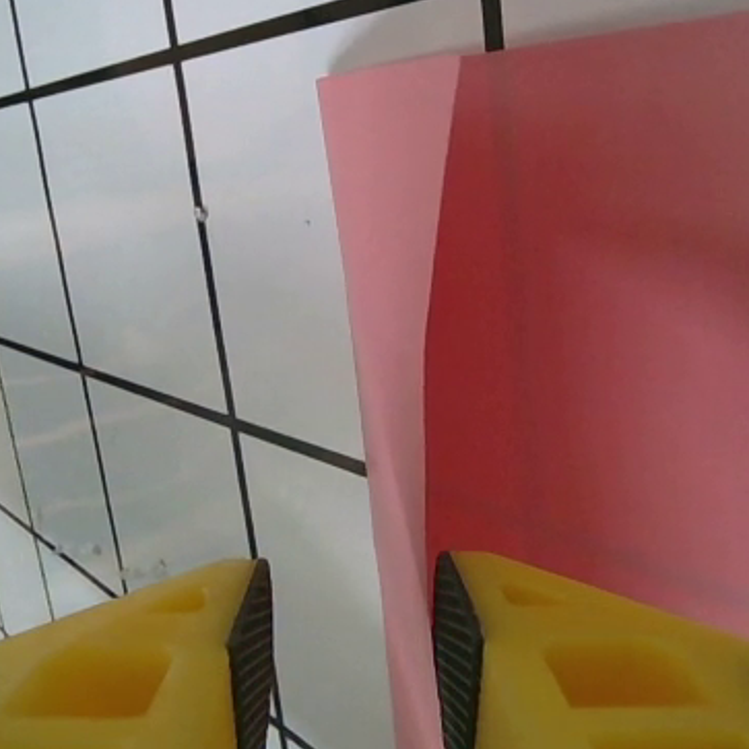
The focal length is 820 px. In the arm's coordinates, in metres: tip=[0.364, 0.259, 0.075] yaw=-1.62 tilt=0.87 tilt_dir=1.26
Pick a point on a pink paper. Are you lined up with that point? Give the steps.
Pink paper: pixel (613, 395)
Going straight down, the gripper lands at: (638, 436)
Error right in the picture ≈ -0.004 m
Error up in the picture ≈ 0.006 m
Picture right, in the arm's axes = (cos(yaw), sin(yaw)) = (cos(-1.62), sin(-1.62)) = (-0.049, -0.999)
Picture up, in the arm's axes = (-sin(yaw), cos(yaw)) = (0.999, -0.049)
Move = error right × picture right + error up × picture up = -0.004 × (-0.049, -0.999) + 0.006 × (0.999, -0.049) = (0.006, 0.004) m
Goal = tip + move = (0.364, 0.259) + (0.006, 0.004) = (0.370, 0.263) m
Length of the move = √(0.006² + 0.004²) = 0.007 m
Lined up (within 0.02 m)? 0.007 < 0.02, so yes
